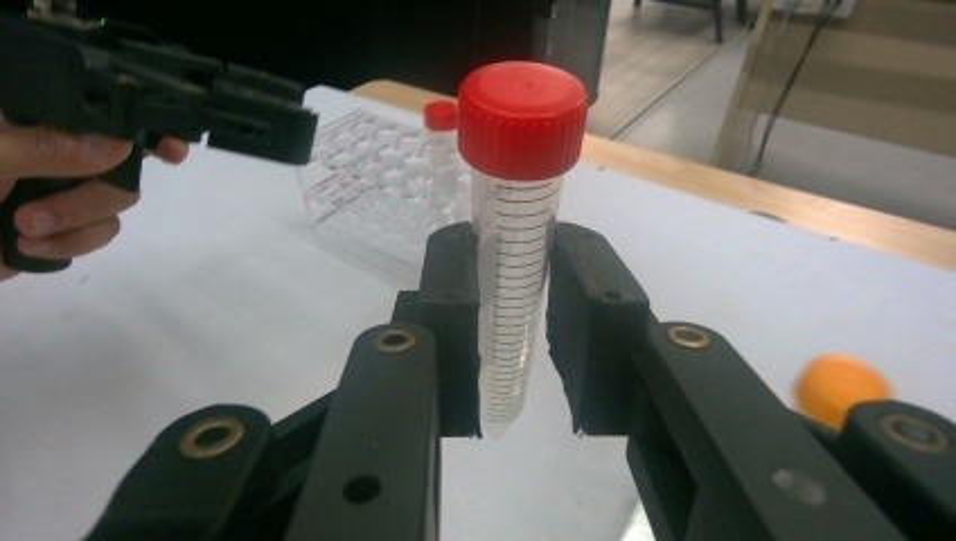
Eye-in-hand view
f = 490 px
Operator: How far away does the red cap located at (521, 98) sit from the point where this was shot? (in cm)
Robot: It's about 6.8 centimetres away.
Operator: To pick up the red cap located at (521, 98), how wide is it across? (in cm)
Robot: About 1.8 centimetres across.
